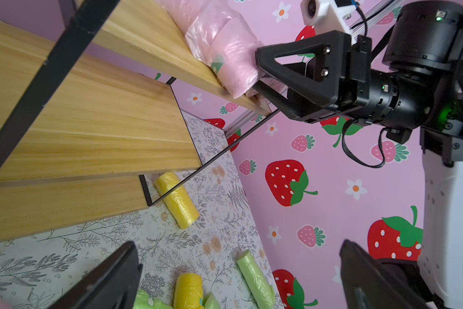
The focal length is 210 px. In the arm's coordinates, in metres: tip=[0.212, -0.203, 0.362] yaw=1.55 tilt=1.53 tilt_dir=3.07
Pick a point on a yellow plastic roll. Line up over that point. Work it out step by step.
Yellow plastic roll: at (189, 283)
Spot straight below the gripper: below the image
Gap right in the image: about 0.196 m
Gap up in the image: about 0.156 m
Image right, in the arm's axes = (cos(yaw), sin(yaw)) = (cos(1.55), sin(1.55)) = (0.021, 1.000)
Image up, in the arm's axes = (-sin(yaw), cos(yaw)) = (-1.000, 0.021)
Move = gap right * image right + gap up * image up = 0.196 * (0.021, 1.000) + 0.156 * (-1.000, 0.021) = (-0.152, 0.199) m
Target = tip + move = (0.212, -0.203) + (-0.152, 0.199) = (0.060, -0.004) m
Distance to move = sqrt((-0.152)^2 + 0.199^2) = 0.250 m
Already lined up (within 0.02 m)? 0.250 >= 0.02, so no
